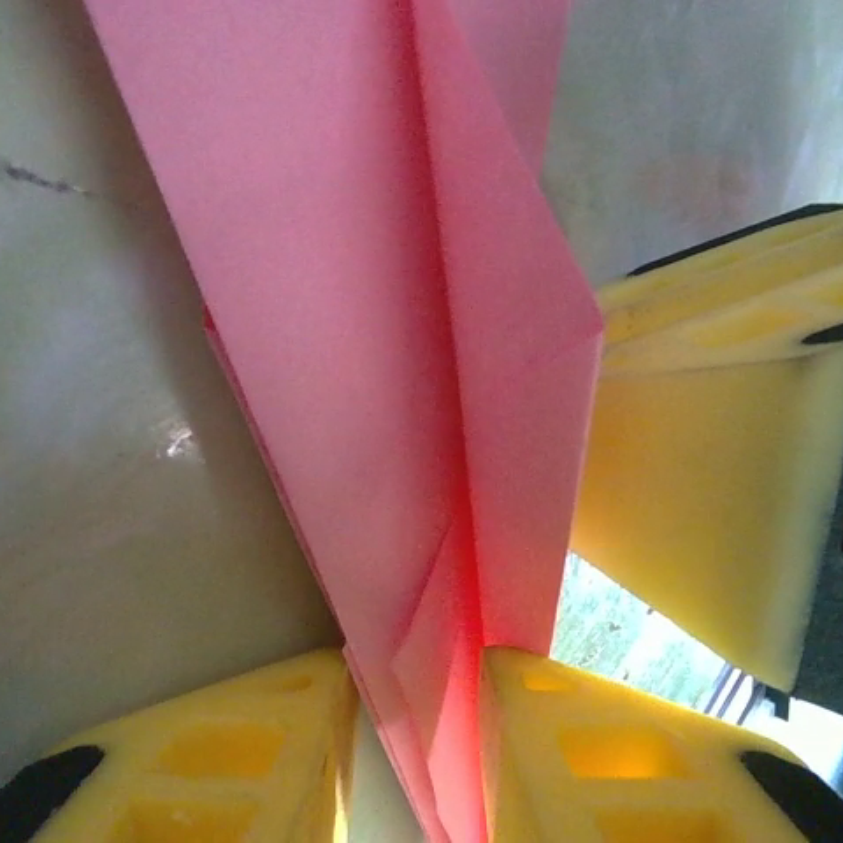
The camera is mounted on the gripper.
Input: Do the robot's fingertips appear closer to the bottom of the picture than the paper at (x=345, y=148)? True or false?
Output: True.
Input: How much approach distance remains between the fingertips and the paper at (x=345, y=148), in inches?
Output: Approx. 0.4 in.
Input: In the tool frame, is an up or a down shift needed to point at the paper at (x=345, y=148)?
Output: Up.
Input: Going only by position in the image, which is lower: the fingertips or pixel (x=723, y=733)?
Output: Pixel (x=723, y=733).
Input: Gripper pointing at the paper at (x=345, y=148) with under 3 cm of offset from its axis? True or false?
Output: False.
